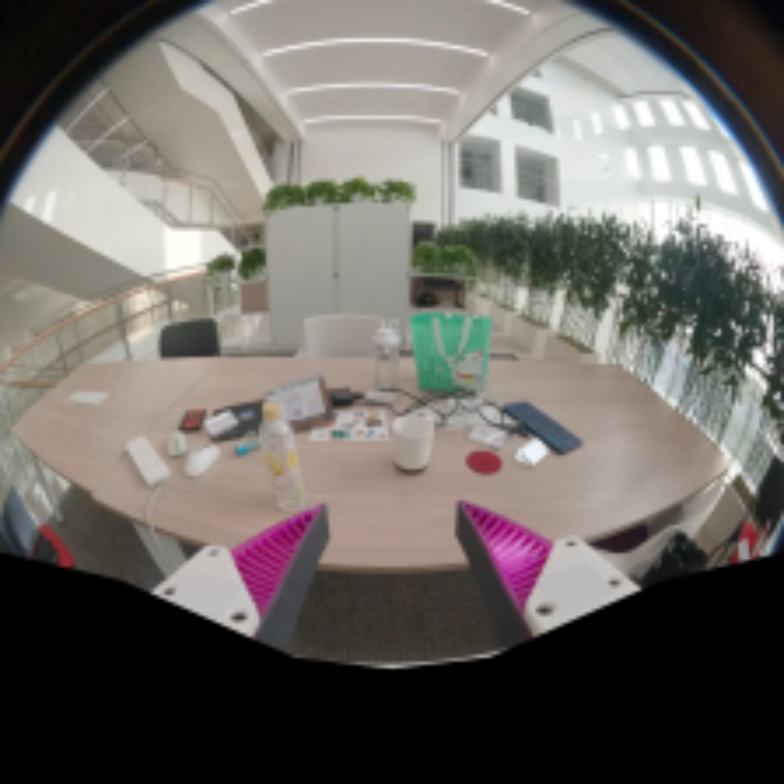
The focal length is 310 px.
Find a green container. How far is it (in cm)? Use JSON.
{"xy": [460, 362], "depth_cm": 98.7}
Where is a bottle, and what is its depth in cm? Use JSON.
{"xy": [278, 446], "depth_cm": 48.0}
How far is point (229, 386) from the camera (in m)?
1.058
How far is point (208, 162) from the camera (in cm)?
406.7
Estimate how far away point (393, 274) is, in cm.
313.5
